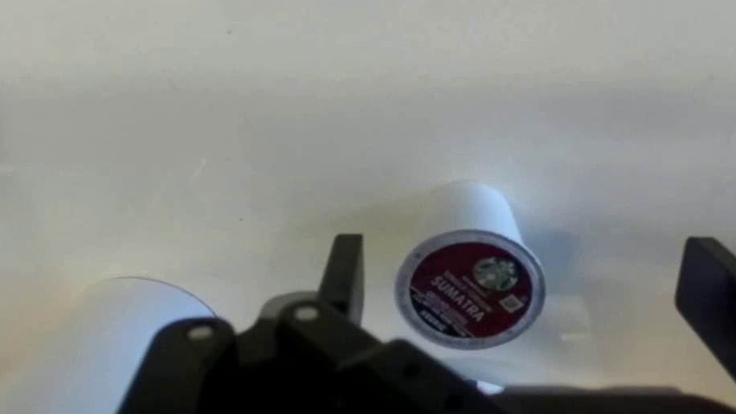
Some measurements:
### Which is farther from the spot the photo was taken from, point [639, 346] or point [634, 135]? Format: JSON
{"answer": "point [639, 346]"}

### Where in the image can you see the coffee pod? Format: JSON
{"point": [469, 290]}

